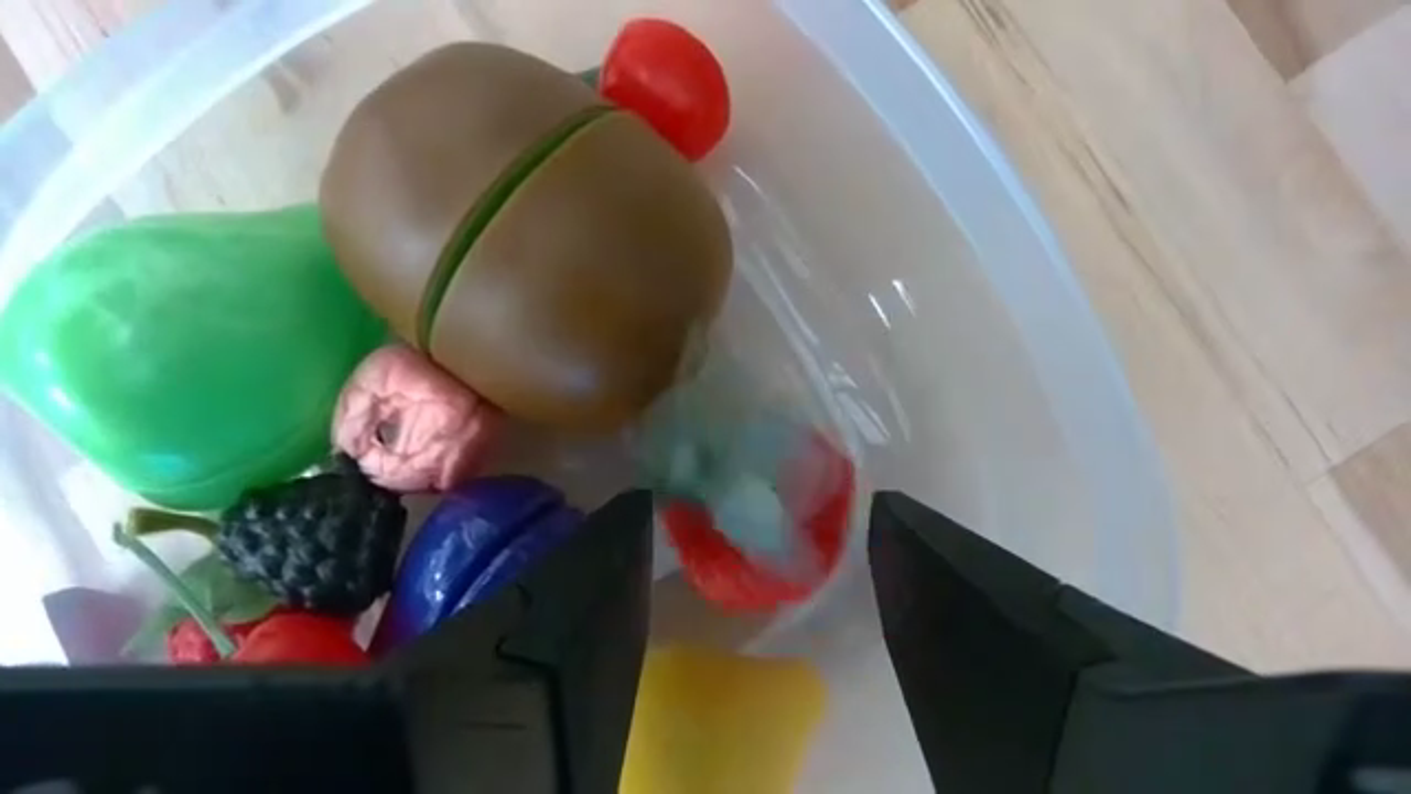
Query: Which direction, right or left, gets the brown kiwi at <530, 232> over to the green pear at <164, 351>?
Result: left
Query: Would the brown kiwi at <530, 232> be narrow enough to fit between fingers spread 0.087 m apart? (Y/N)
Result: Y
